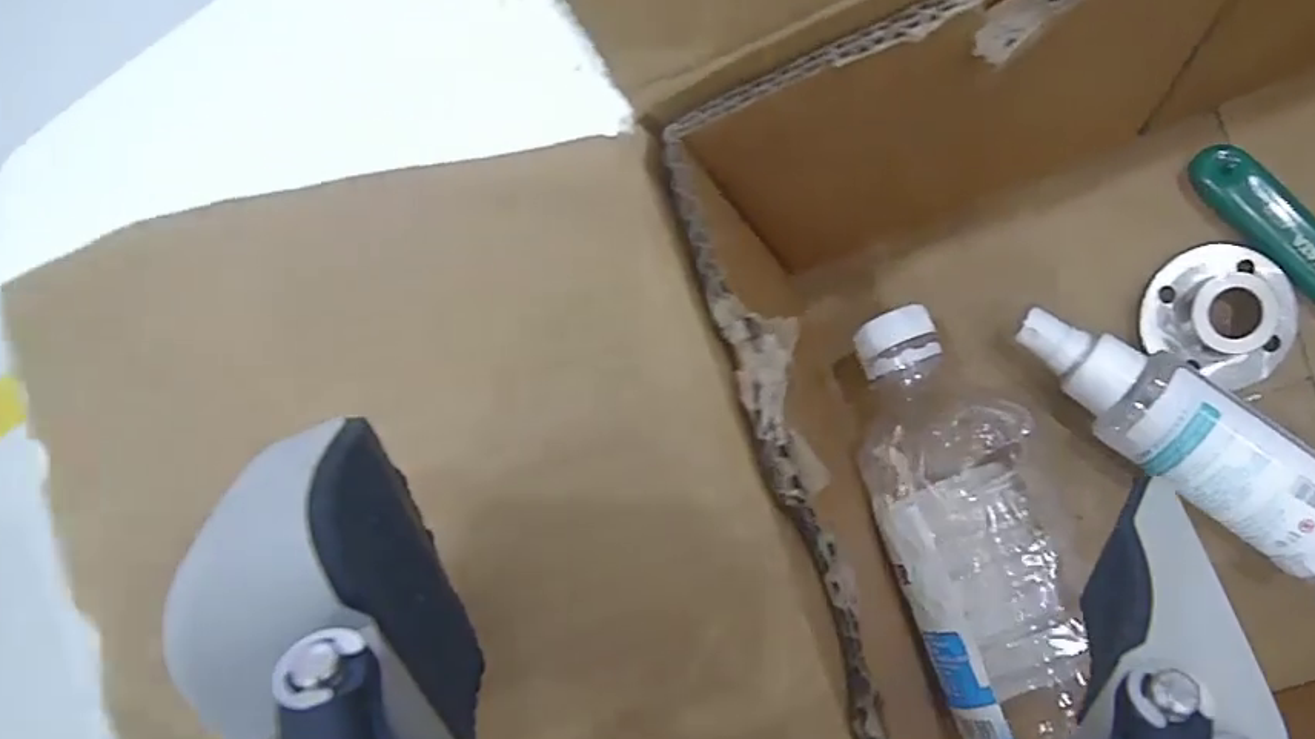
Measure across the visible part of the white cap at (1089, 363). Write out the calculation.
Physical size ~ 4.4 cm
Endpoints: (1023, 319), (1128, 389)
Apparent size = sqrt((1128 - 1023)**2 + (389 - 319)**2) = 126 px
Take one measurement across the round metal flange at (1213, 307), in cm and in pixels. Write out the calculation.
Physical size ~ 5.7 cm
Endpoints: (1153, 277), (1292, 346)
Apparent size = sqrt((1292 - 1153)**2 + (346 - 277)**2) = 155 px
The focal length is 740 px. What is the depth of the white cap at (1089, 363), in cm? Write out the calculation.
Distance = focal length * physical size / apparent size = 740 * 4.4 / 126 = 25.8 cm
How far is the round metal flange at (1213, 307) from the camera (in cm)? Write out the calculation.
Distance = focal length * physical size / apparent size = 740 * 5.7 / 155 = 27.2 cm
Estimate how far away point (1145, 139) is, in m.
0.28
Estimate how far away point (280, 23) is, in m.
0.37
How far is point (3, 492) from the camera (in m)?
1.22
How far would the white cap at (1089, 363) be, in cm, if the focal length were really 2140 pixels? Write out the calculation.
Distance = focal length * physical size / apparent size = 2140 * 4.4 / 126 = 74.7 cm
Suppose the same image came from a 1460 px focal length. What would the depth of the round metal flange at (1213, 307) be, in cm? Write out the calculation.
Distance = focal length * physical size / apparent size = 1460 * 5.7 / 155 = 53.7 cm
